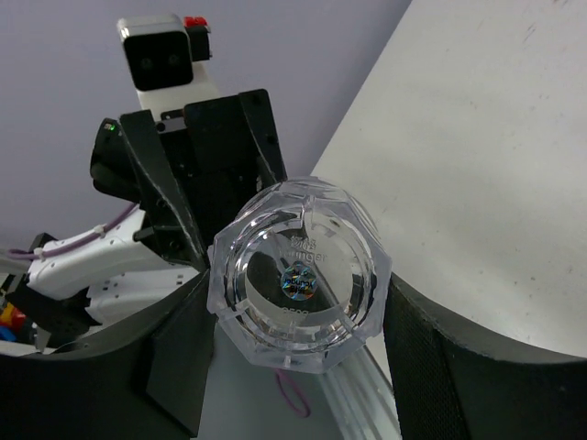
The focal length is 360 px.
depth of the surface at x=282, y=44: 65.5 cm.
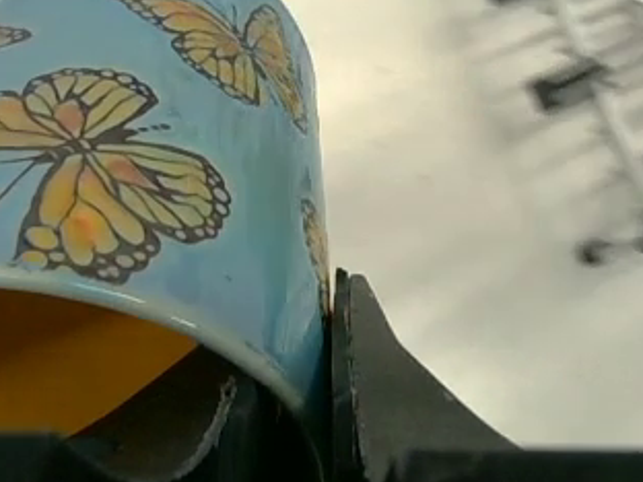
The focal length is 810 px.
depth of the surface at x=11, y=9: 13.3 cm.
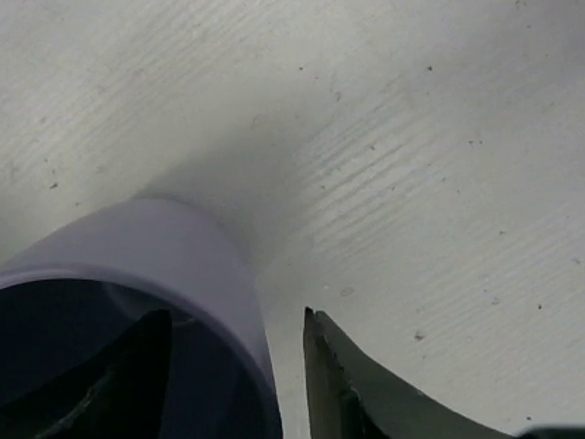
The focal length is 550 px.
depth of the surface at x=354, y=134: 19.6 cm.
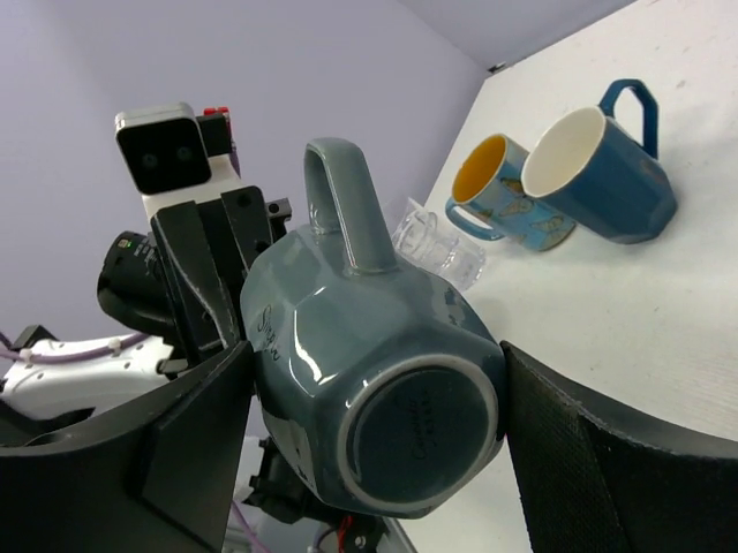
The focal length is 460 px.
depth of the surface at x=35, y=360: 40.8 cm.
